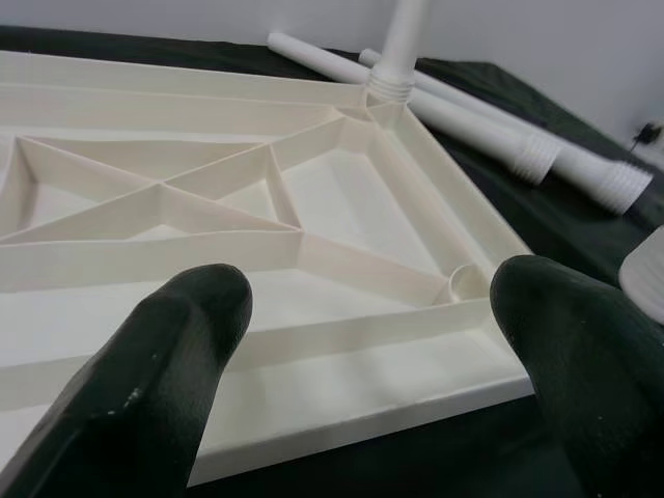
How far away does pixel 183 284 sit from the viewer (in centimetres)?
8.1

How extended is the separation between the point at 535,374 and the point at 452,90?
48.0 centimetres

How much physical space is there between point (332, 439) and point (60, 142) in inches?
8.32

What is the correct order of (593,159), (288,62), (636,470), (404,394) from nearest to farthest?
(636,470) < (404,394) < (593,159) < (288,62)

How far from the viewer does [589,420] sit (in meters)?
0.068

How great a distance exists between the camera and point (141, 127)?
28.8cm

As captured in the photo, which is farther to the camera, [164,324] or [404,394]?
[404,394]

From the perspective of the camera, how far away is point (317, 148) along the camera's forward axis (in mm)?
326

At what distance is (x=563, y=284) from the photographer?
7.9cm

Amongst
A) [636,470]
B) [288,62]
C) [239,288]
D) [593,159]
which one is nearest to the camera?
[636,470]

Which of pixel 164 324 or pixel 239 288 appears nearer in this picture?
pixel 164 324

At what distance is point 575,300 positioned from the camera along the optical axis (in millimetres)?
74

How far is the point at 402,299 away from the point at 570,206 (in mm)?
242

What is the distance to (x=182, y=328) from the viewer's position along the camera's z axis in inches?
2.65

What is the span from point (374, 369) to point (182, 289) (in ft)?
0.424

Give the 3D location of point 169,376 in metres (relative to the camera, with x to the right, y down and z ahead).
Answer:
(-0.026, 0.019, 0.064)

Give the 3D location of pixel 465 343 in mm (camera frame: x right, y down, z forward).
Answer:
(63, 46, 213)

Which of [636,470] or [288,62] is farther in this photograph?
[288,62]

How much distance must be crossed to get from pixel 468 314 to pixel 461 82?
1.494ft

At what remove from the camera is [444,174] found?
29.9 cm

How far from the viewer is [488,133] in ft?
1.309

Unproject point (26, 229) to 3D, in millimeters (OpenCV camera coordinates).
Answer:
(-129, -9, 173)
